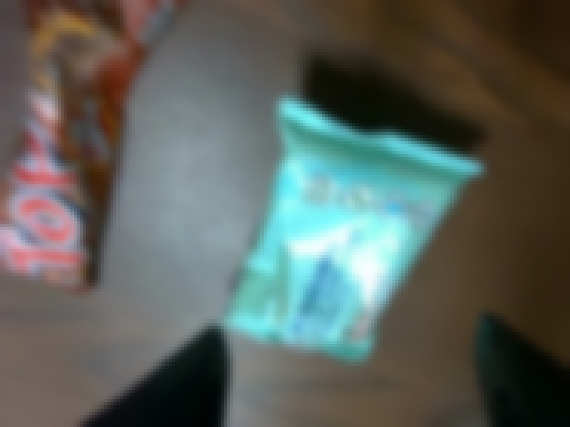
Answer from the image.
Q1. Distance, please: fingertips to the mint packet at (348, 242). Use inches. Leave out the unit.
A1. 2.7

